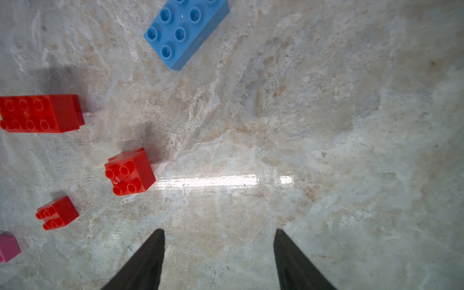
Starting at the middle of the photo, does the path to the longer red block near <47, 113> head away from or towards the left border?
1) towards 2) away from
1
Does the right half of the photo contain more or less of the square red lego brick near <129, 172> than the left half?
1) less 2) more
1
One person says the longer red block near <47, 113> is left of the longer blue plastic brick near <186, 21> in the camera view; another says right. Which word did the mistaken person use: right or left?
1) left 2) right
2
In a NumPy image array indexed as img[row, col] with row 0 at the top, is the row index of the square red lego brick near <129, 172> larger than that of the longer red block near <47, 113>?
1) yes 2) no
1
